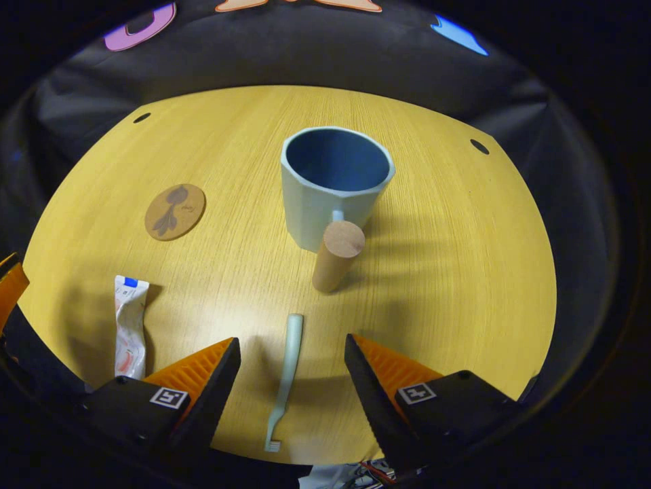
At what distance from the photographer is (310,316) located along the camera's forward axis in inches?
6.41

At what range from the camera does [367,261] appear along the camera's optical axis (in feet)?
0.623

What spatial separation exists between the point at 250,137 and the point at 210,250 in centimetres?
18.8

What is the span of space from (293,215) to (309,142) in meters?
0.062

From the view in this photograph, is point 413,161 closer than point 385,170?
No

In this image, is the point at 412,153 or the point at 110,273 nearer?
the point at 110,273

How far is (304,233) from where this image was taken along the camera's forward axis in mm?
158

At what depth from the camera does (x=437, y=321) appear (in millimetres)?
173

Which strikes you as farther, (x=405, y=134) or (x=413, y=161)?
(x=405, y=134)

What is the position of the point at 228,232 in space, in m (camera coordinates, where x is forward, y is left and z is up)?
(0.185, 0.089, 0.013)

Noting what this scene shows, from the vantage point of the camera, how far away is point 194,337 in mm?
139

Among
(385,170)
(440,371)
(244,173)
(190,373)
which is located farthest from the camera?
(244,173)

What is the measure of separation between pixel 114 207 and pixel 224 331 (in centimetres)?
23.8

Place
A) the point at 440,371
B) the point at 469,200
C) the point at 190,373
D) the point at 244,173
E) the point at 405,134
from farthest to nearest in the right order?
1. the point at 405,134
2. the point at 469,200
3. the point at 244,173
4. the point at 440,371
5. the point at 190,373

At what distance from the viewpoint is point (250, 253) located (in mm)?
179

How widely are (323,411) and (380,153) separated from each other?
0.226 m

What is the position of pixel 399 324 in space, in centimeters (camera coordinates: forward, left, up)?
(16.8, -6.6, -7.7)

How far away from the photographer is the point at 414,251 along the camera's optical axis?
0.658ft

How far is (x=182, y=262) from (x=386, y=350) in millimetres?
185

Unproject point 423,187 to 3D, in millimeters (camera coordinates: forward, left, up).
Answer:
(243, -125, 81)

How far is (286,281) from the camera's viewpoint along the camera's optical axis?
173 mm

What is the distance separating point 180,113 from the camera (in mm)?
279

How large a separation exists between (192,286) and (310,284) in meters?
0.103
